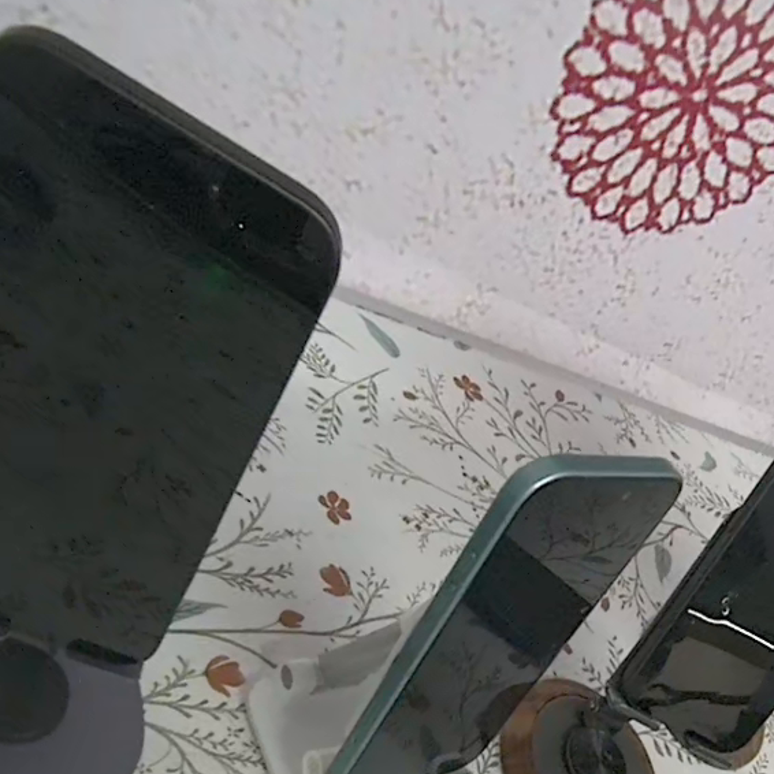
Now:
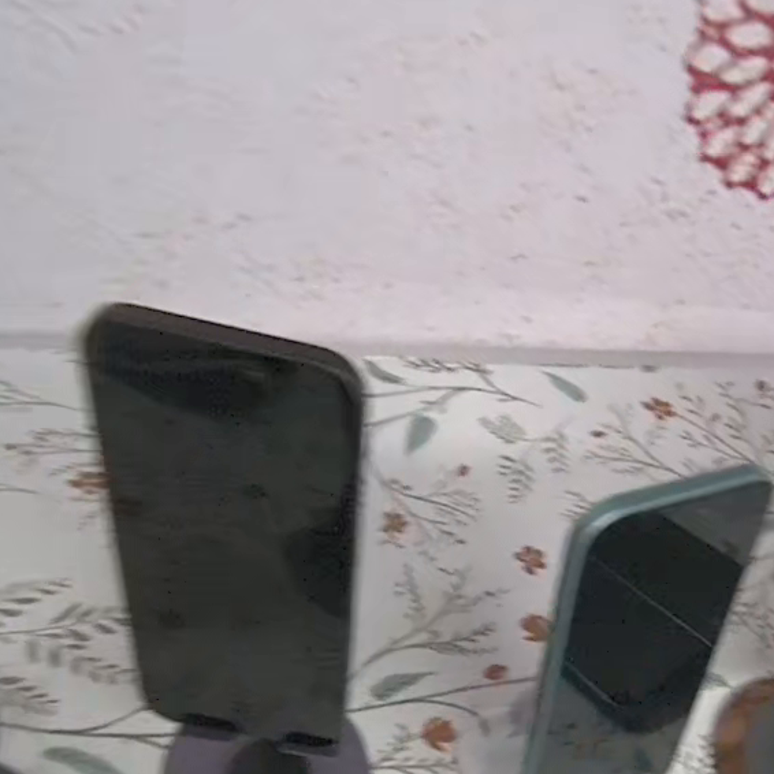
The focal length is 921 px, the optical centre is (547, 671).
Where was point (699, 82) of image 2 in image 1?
[571, 81]
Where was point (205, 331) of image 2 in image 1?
[168, 113]
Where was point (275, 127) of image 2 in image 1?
out of view
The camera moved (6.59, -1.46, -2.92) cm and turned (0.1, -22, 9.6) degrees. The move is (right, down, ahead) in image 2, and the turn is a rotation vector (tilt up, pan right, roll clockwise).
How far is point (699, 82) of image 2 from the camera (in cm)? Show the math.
Same point in image 1: (571, 81)
Lens distortion: small, but non-square pixels can throw off triangulation
Depth by eye: about 48.3 cm
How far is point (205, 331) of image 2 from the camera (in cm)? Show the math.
Same point in image 1: (168, 113)
Lens distortion: small, but non-square pixels can throw off triangulation
Depth by eye: about 22.2 cm
